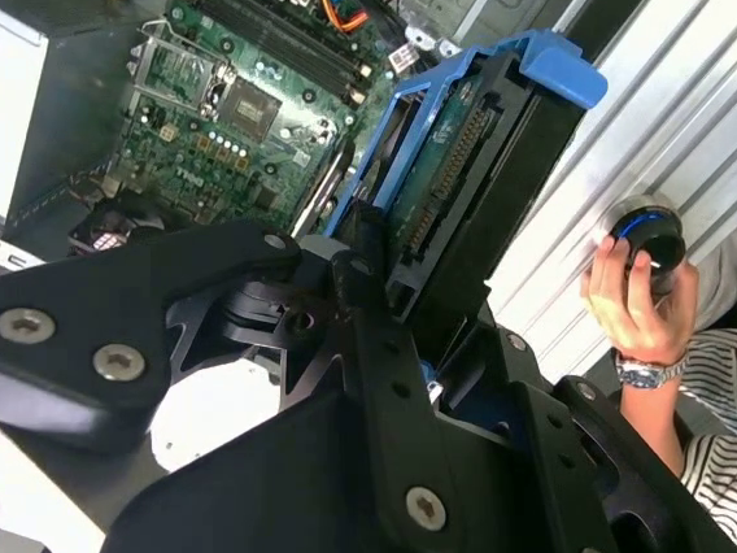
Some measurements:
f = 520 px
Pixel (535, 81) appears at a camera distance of 0.113 m.
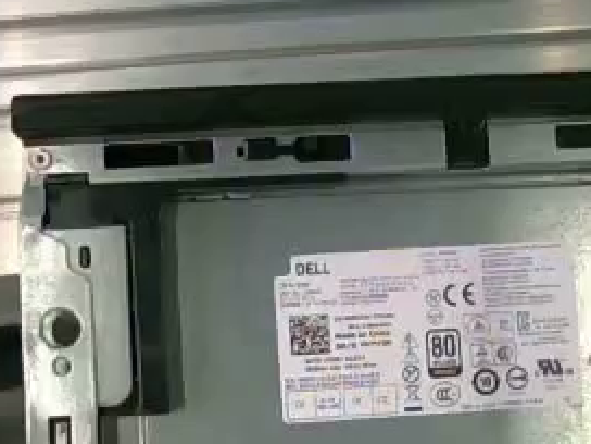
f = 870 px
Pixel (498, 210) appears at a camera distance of 0.226 m.
